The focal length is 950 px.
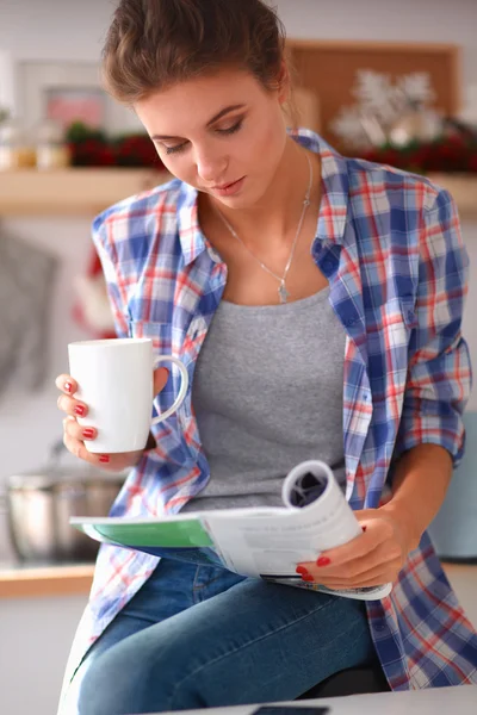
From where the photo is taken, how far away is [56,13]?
254cm

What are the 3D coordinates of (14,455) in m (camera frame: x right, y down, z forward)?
(-0.61, 0.27, 2.61)

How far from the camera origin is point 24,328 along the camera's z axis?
2.58m

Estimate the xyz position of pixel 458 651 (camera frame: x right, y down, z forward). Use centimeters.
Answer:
(29, 38, 124)

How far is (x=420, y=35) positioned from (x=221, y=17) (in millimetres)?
1770

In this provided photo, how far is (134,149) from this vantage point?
96.4 inches

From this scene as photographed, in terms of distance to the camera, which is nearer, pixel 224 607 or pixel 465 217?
pixel 224 607

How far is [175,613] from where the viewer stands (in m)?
1.17

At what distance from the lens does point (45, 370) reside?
104 inches

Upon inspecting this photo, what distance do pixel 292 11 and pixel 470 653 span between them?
191 cm

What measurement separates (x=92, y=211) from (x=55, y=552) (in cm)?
96

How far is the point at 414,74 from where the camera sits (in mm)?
2646

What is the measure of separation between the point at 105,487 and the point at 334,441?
104 cm

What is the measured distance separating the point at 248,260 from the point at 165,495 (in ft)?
1.10

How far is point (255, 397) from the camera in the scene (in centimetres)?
123

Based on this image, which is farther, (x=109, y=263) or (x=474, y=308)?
(x=474, y=308)

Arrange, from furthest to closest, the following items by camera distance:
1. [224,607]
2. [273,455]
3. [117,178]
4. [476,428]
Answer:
[117,178] → [476,428] → [273,455] → [224,607]

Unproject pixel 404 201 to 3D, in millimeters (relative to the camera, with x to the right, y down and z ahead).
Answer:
(219, -205, 1253)

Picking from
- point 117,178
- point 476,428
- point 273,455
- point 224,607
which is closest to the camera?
point 224,607

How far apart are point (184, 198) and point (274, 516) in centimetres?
65

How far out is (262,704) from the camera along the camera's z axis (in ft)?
2.94

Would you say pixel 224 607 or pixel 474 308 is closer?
pixel 224 607

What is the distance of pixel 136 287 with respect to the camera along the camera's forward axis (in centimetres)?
132
